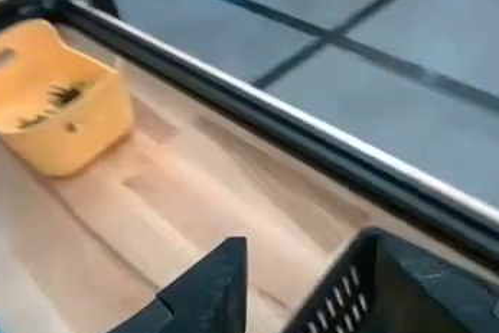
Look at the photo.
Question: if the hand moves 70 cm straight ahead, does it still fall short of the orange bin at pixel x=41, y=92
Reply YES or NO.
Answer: NO

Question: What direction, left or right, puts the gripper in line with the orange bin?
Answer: left

